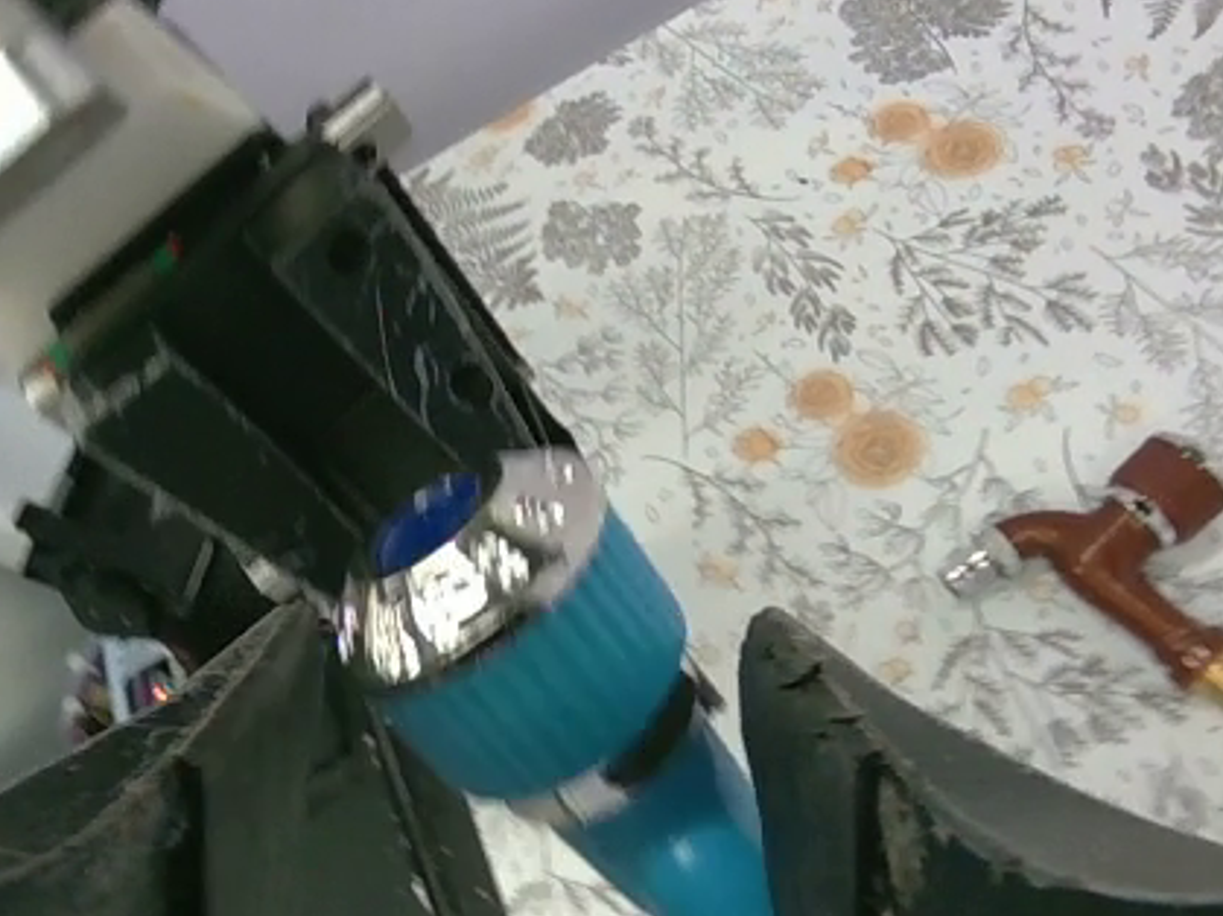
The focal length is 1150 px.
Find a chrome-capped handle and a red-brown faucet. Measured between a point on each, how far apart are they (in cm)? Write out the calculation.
Chrome-capped handle: at (494, 581), depth: about 13.3 cm
Red-brown faucet: at (1113, 555), depth: about 42.8 cm
Gap in the image plane: about 21.9 cm
Depth gap = 42.8 - 13.3 = 29.5 cm
Total distance = sqrt(gap in the image plane^2 + depth gap^2) = sqrt(21.9^2 + 29.5^2) = 36.7 cm
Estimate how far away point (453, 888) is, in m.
0.481
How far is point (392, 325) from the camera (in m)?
0.190
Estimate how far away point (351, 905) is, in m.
0.487
